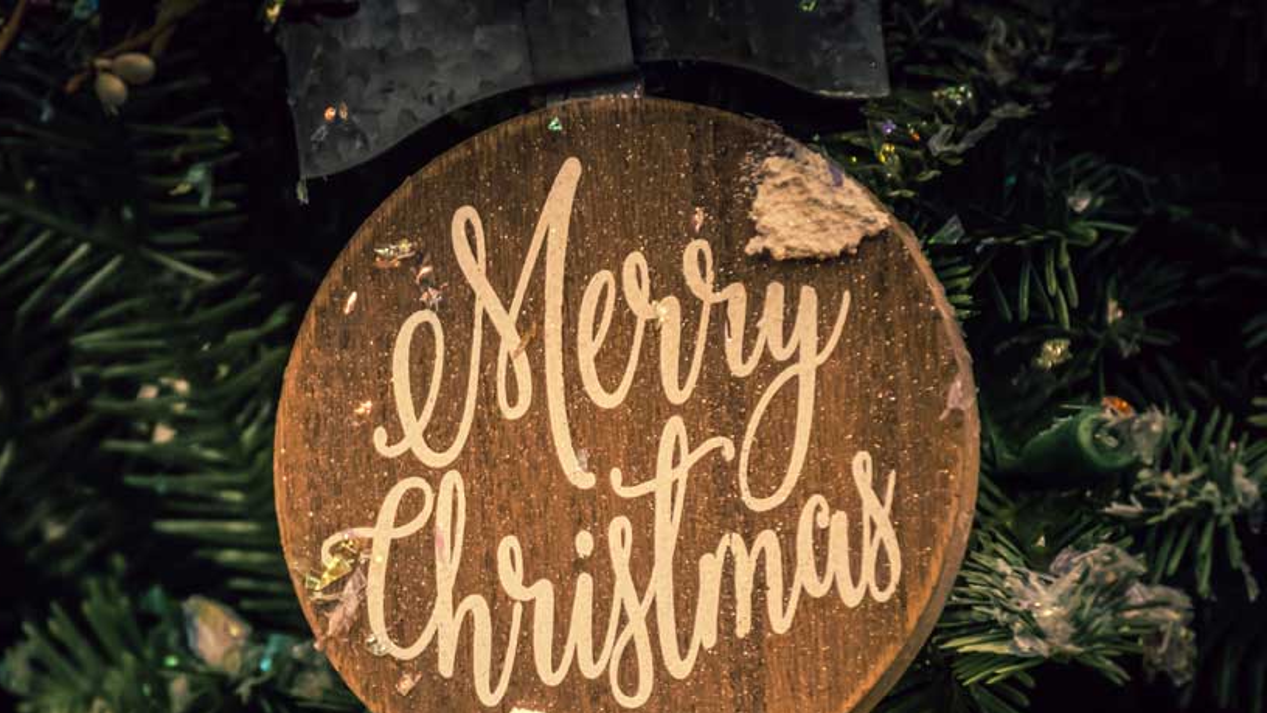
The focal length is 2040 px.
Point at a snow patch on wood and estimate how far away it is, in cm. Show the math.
Position in the image: (809, 207)
Opposite edges: (755, 196), (887, 222)
Size in pixels = sqrt((887 - 755)^2 + (222 - 196)^2) = 135 px
Real size: about 1.8 cm
Depth = focal length * real size / size in pixels = 2040 * 1.8 / 135 = 27.2 cm
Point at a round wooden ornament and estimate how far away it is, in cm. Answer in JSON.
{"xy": [628, 455], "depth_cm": 28.5}
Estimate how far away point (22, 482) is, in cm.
35.8
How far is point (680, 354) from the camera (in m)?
0.28
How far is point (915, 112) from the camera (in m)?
0.29
